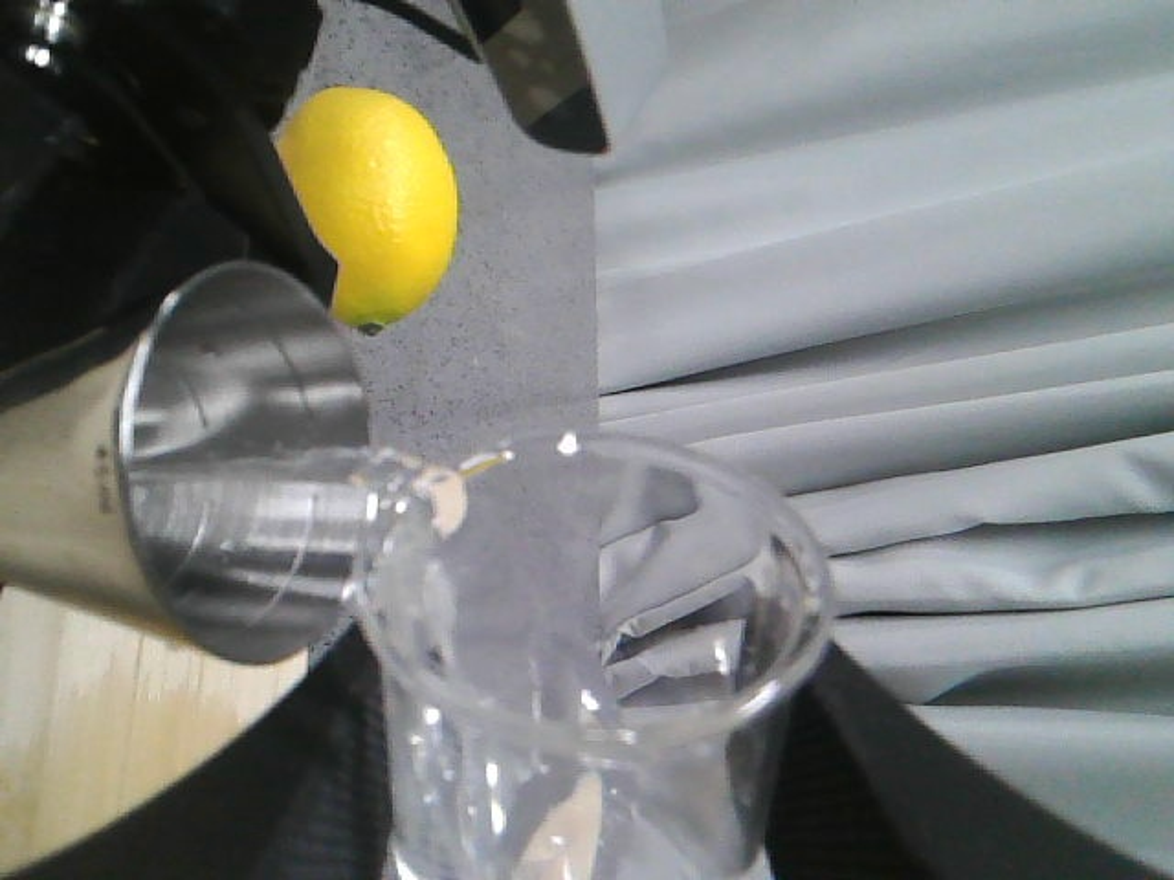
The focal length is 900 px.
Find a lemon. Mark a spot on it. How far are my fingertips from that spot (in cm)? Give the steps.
Where the fingertips would meet: at (599, 664), depth ≈ 11.7 cm
Lemon: at (364, 160), depth ≈ 29.8 cm
Ahead = object depth - fingertip depth = 29.8 - 11.7 = 18.1 cm
Right of the fingertips ≈ -7.6 cm
Down from the fingertips ≈ -11.8 cm
Total distance = √(ahead² + right² + down²) = √(18.1² + (-7.6)² + (-11.8)²) = 22.9 cm
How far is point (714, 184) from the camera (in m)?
0.731
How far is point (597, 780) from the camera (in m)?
0.087
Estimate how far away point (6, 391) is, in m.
0.098
